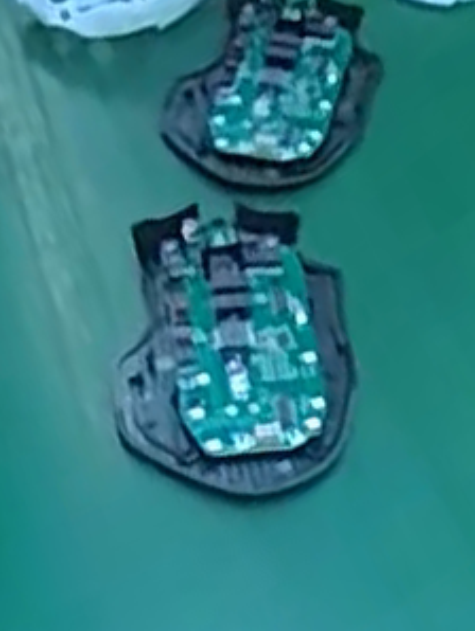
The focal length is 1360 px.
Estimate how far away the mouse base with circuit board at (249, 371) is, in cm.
44.3
